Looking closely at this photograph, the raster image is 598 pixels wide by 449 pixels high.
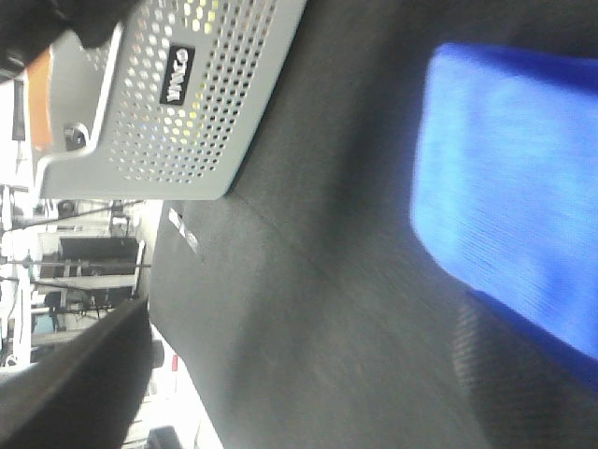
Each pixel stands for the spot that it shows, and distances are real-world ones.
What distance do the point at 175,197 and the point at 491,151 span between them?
13.81 inches

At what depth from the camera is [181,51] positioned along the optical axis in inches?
14.83

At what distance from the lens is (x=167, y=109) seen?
406mm

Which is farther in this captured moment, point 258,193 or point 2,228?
point 2,228

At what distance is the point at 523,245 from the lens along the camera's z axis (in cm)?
19.8

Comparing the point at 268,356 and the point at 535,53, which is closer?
the point at 535,53

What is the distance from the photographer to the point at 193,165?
462 millimetres

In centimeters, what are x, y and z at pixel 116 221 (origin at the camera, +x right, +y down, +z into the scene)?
(-146.1, 10.3, 375.3)

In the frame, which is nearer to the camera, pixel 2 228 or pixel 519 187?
pixel 519 187

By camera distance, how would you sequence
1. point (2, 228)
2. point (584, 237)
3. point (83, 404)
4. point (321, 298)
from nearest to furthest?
point (83, 404) → point (584, 237) → point (321, 298) → point (2, 228)

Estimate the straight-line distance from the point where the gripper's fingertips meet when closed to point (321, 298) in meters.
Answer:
0.253

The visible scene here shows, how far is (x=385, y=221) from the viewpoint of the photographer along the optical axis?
1.032 feet

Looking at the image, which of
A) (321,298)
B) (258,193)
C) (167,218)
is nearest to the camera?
(321,298)

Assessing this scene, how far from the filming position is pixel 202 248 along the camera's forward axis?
562mm

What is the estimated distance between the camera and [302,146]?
1.305 feet

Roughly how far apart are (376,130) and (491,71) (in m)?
0.115

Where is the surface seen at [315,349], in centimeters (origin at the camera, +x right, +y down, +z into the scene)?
(1.3, 11.3, 37.5)

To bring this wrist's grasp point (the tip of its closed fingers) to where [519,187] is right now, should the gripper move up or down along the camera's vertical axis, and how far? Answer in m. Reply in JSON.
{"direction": "up", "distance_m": 0.040}

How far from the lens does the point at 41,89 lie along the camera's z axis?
1.977 feet

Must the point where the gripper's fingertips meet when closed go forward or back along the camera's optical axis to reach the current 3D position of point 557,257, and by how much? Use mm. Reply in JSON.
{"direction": "forward", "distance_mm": 67}

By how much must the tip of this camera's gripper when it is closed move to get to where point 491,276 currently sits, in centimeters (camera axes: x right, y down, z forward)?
(8.5, -0.1, 8.9)

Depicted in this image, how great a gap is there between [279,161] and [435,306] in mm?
205

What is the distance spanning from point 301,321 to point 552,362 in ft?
1.049

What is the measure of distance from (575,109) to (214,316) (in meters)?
0.433

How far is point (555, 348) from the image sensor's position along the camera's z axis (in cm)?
8.8

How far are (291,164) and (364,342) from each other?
0.541 feet

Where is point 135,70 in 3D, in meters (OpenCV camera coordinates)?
(-0.131, -0.110, 0.375)
